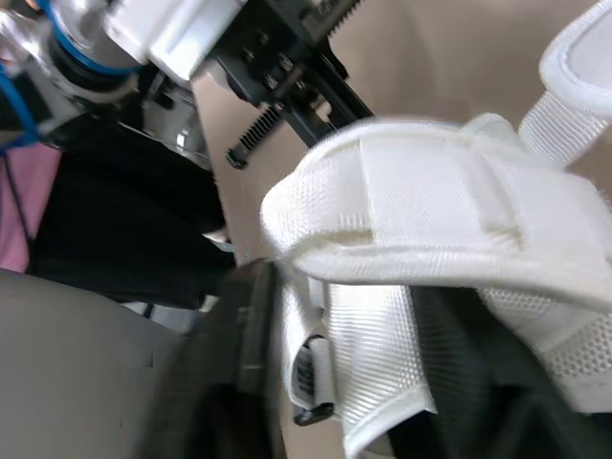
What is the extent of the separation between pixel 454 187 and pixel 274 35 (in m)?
0.11

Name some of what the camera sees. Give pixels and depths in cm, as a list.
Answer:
- folded white strap (430,192): 6.9 cm

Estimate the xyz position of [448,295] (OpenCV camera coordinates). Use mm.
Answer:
(27, 12, 70)

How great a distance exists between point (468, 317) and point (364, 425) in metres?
0.05

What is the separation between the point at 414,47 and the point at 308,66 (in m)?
0.07

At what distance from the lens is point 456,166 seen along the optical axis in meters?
0.07

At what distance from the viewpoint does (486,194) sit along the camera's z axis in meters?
0.07

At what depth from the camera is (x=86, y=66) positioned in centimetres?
24.1

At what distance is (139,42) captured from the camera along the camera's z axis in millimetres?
115

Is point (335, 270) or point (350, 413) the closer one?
point (335, 270)

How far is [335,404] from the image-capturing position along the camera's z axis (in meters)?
0.11

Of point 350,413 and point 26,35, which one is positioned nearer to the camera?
point 350,413

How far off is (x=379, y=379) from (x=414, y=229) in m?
0.05

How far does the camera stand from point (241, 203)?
0.835 ft

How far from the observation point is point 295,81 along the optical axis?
15.5cm

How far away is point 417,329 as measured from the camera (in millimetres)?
81

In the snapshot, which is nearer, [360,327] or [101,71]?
[360,327]

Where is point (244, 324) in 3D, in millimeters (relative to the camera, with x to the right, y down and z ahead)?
(-11, 16, 65)
